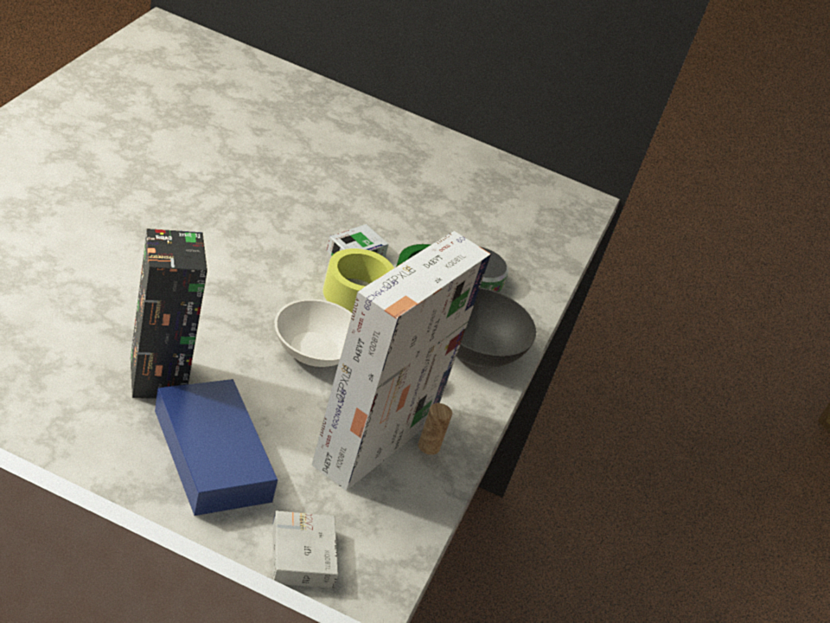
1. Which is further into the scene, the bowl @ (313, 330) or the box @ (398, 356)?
the bowl
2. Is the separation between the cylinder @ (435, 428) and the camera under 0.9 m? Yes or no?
no
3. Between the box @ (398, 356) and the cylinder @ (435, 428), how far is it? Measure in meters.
0.19 m
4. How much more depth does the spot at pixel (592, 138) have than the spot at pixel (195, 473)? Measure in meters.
0.73 m
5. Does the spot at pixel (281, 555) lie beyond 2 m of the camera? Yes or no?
no
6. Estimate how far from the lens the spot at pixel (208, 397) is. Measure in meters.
1.55 m
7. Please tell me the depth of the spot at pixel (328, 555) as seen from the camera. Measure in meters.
1.42 m
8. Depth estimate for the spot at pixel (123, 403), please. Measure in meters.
1.56 m
